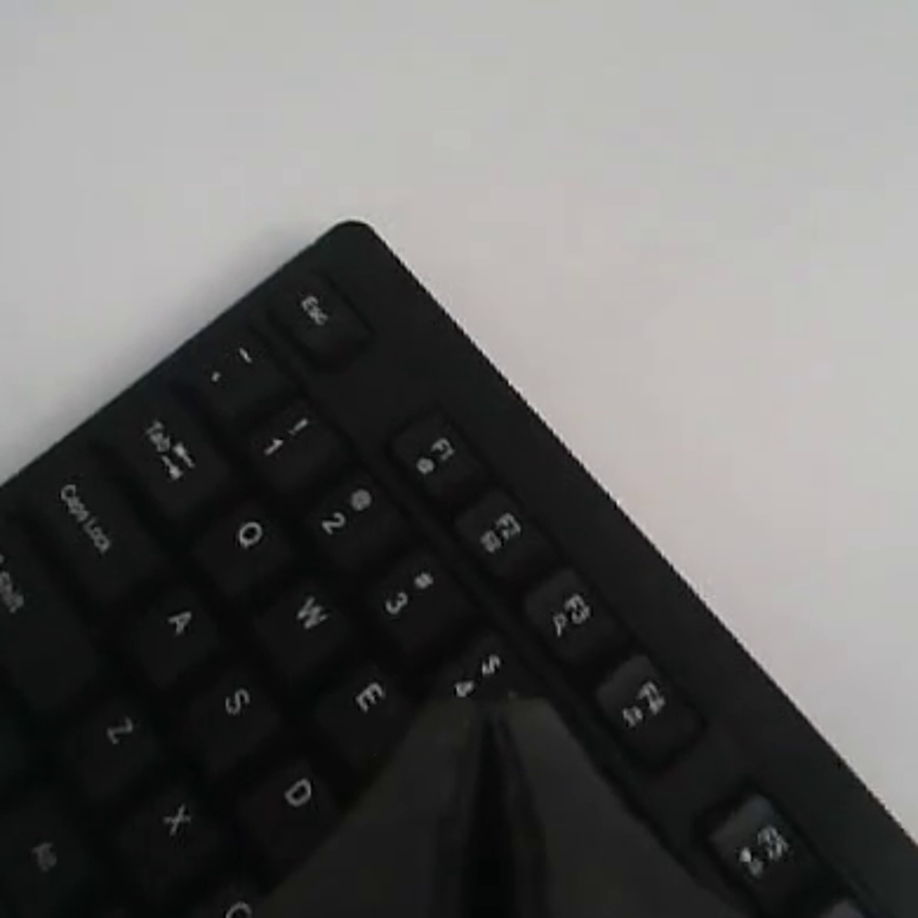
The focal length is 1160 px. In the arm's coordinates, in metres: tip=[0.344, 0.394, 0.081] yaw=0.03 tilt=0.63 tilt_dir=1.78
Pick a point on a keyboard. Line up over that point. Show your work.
Keyboard: pixel (111, 704)
Going straight down, the gripper lands at: (531, 835)
Gap right in the image ≈ -0.073 m
Gap up in the image ≈ 0.021 m
Image right, in the arm's axes = (cos(yaw), sin(yaw)) = (cos(0.03), sin(0.03)) = (1.000, 0.030)
Image up, in the arm's axes = (-sin(yaw), cos(yaw)) = (-0.030, 1.000)
Move = gap right × image right + gap up × image up = -0.073 × (1.000, 0.030) + 0.021 × (-0.030, 1.000) = (-0.074, 0.019) m
New position = tip + move = (0.344, 0.394) + (-0.074, 0.019) = (0.270, 0.413) m
Distance to move = √((-0.074)² + 0.019²) = 0.076 m
Already lined up (within 0.02 m)? 0.076 ≥ 0.02, so no
